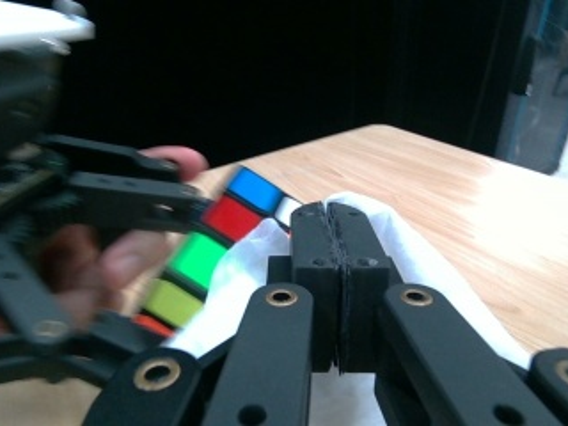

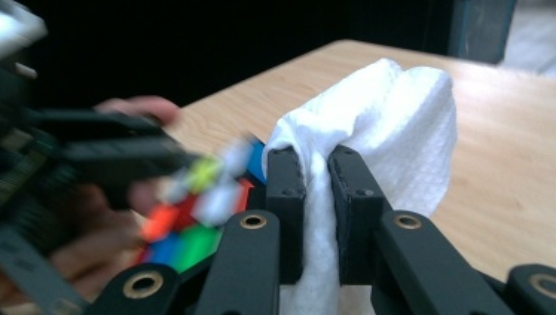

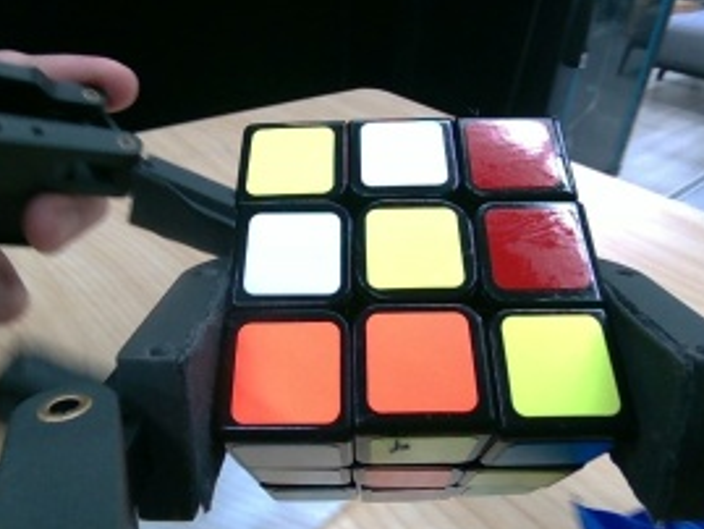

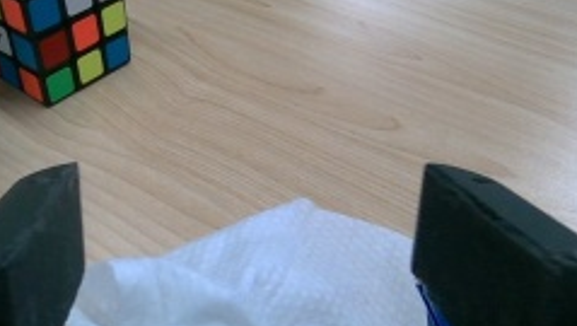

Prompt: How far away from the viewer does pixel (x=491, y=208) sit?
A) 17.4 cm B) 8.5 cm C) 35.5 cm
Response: B

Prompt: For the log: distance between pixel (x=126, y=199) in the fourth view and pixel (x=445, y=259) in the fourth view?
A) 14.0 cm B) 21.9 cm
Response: A

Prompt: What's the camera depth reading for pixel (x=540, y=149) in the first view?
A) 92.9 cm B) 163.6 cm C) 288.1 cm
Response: B

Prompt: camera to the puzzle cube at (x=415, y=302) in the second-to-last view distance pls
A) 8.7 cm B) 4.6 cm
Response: A

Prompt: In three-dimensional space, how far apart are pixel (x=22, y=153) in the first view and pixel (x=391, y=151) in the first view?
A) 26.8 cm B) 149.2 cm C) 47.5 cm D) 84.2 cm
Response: C

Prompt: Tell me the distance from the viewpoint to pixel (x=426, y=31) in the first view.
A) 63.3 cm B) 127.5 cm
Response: B

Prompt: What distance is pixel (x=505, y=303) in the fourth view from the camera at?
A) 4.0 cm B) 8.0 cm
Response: B

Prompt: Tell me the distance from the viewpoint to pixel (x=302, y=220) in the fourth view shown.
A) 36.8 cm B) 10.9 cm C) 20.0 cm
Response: C

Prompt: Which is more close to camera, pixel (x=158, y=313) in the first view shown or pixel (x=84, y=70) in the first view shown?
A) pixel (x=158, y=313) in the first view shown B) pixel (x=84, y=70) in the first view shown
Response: A

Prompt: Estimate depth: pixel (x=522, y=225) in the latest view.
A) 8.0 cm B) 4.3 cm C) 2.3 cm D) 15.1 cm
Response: A

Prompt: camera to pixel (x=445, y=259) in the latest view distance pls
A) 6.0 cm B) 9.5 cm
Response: B

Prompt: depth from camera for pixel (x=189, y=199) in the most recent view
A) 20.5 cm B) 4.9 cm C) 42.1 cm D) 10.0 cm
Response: A

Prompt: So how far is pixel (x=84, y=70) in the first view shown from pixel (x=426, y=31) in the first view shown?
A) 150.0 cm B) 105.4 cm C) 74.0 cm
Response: B

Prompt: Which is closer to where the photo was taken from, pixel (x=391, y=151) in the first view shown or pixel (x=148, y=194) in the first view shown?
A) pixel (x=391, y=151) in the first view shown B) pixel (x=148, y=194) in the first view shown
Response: B

